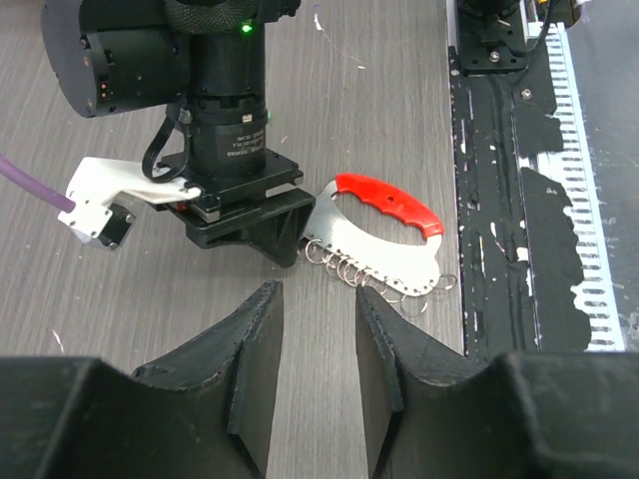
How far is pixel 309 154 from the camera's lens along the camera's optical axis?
0.451 meters

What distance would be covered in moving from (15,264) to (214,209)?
11.57 inches

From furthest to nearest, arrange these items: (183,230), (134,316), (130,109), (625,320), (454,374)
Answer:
1. (183,230)
2. (134,316)
3. (625,320)
4. (130,109)
5. (454,374)

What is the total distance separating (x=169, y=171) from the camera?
0.293m

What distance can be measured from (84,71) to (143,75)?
2.7 cm

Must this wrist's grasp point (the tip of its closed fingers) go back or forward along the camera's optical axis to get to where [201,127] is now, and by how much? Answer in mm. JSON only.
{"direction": "forward", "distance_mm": 124}

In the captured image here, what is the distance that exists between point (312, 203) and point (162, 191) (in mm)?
114

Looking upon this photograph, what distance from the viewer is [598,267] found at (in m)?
0.373

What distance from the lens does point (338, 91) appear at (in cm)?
47.8

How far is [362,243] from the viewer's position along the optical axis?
0.404 metres

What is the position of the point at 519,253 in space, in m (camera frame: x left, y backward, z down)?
(-0.181, -0.386, 0.013)

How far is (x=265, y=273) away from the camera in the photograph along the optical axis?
40.8cm

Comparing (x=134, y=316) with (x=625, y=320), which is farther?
(x=134, y=316)

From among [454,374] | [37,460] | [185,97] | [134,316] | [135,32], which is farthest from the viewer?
[134,316]

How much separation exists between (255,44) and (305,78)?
24.4 cm

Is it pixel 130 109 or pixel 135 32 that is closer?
pixel 135 32

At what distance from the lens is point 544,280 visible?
373mm

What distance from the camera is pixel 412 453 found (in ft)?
0.197

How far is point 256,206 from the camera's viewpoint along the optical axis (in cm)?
30.5

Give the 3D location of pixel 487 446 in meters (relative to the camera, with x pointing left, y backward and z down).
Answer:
(-0.015, -0.038, 0.019)

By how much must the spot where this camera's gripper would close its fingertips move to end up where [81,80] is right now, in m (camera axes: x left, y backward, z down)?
(0.118, -0.066, -0.098)

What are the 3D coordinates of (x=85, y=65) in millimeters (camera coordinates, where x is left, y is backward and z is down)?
(112, -207, -84)

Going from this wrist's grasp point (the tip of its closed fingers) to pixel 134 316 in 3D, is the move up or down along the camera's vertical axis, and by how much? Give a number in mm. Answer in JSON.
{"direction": "down", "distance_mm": 54}

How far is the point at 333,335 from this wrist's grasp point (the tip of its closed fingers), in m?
0.240

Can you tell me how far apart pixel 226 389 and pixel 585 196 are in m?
0.429

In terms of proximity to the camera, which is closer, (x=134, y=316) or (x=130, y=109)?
(x=130, y=109)

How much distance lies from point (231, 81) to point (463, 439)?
25.2cm
